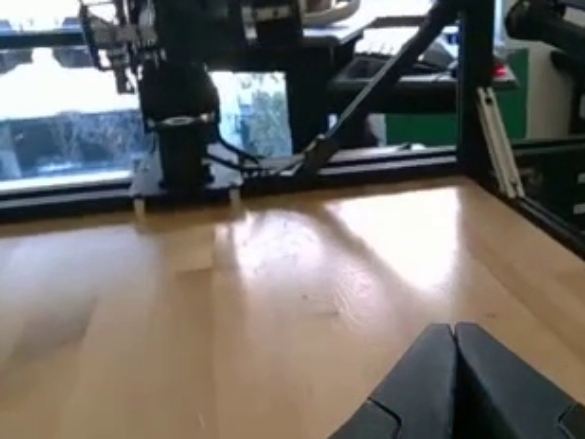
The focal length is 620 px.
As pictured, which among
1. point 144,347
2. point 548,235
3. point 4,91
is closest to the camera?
point 144,347

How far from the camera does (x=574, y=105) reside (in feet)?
10.806

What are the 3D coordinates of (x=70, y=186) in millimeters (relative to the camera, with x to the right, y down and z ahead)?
(-262, -39, 791)

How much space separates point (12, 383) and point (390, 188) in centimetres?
47.1

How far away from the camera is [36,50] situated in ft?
10.198

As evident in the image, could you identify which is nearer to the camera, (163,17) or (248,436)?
(248,436)

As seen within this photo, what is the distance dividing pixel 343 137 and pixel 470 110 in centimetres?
16.6

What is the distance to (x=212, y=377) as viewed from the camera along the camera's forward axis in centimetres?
41.5

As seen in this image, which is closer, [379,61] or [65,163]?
[379,61]

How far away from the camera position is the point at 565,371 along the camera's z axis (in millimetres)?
377

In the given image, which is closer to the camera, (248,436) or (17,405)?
(248,436)

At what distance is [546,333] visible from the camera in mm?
420

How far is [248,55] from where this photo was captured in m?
0.574

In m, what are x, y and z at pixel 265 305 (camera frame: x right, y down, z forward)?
(-0.019, 0.070, 0.502)

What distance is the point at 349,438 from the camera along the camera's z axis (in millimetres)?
64

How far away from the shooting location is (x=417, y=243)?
23.31 inches

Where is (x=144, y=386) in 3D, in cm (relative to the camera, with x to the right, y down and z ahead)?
(-9.4, 11.0, 41.4)

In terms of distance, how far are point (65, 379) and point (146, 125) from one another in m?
0.361

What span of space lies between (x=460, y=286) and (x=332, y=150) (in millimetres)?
306

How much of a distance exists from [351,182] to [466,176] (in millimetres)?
152

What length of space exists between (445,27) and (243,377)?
501 mm

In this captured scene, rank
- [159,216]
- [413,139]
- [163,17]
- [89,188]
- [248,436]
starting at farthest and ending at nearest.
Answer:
1. [413,139]
2. [89,188]
3. [159,216]
4. [163,17]
5. [248,436]

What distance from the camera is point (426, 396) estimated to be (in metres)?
0.073
